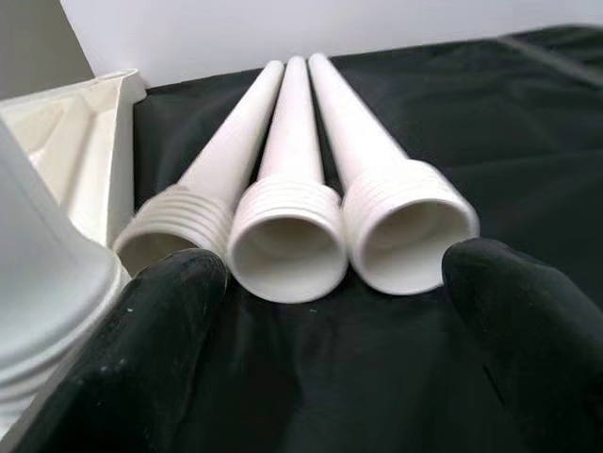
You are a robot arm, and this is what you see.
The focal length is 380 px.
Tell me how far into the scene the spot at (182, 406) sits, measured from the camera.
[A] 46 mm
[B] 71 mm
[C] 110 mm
[B] 71 mm
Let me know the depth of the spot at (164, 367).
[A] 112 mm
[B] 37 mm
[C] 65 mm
[C] 65 mm
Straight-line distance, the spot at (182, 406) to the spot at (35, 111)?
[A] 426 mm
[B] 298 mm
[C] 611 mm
[A] 426 mm
